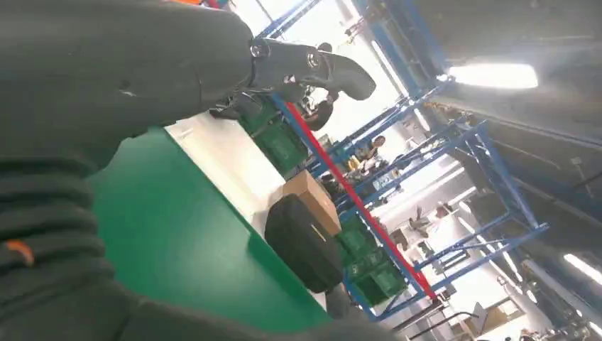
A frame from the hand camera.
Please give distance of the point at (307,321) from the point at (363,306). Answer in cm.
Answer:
209.2 cm.
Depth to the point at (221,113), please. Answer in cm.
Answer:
101.6 cm.
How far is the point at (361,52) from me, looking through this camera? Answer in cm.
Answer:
383.0 cm.
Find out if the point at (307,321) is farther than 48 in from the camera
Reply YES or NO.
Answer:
NO.
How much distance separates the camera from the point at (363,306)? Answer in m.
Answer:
2.577 m.
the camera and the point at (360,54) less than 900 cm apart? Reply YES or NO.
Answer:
YES.
